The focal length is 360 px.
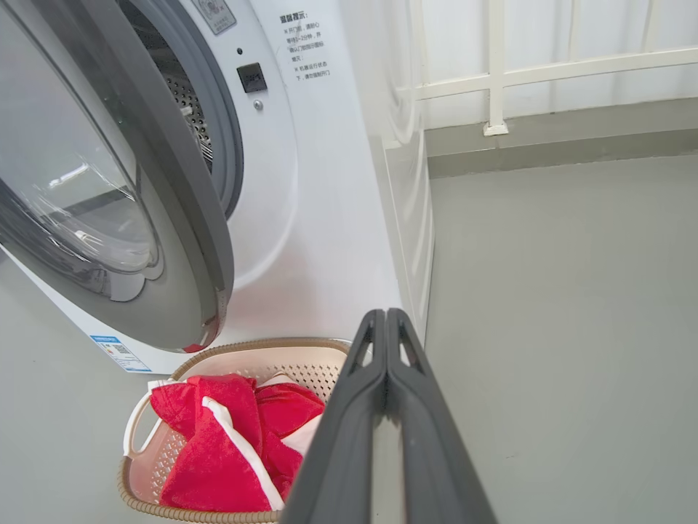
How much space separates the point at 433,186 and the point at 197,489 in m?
0.968

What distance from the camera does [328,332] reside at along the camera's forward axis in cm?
52.4

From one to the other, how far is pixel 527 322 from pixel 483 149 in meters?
0.638

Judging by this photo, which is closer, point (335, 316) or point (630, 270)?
point (335, 316)

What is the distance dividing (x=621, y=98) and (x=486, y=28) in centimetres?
52.8

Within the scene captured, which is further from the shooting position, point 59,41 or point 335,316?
point 335,316

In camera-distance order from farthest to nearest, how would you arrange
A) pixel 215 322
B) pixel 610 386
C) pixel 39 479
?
pixel 39 479 > pixel 610 386 > pixel 215 322

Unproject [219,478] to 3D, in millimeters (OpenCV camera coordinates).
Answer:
(-149, 250, 416)

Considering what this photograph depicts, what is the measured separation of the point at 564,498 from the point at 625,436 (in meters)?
0.123

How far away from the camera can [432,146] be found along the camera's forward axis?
1147mm

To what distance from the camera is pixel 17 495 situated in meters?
0.627

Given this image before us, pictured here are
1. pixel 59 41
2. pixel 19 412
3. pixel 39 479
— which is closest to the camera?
pixel 59 41

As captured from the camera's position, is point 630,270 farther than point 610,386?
Yes

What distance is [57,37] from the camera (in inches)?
7.10

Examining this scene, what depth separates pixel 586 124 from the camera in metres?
1.041

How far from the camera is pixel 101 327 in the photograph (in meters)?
0.664

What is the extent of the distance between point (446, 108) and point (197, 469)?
119.1 cm

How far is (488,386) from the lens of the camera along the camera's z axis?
54.1 centimetres

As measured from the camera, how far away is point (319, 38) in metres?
0.284

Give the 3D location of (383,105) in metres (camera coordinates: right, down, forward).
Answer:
(0.039, -0.171, 0.381)

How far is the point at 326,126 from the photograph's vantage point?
328mm

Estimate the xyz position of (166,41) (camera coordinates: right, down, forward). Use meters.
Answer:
(-0.168, -0.203, 0.328)

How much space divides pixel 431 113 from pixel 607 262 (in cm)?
75.6
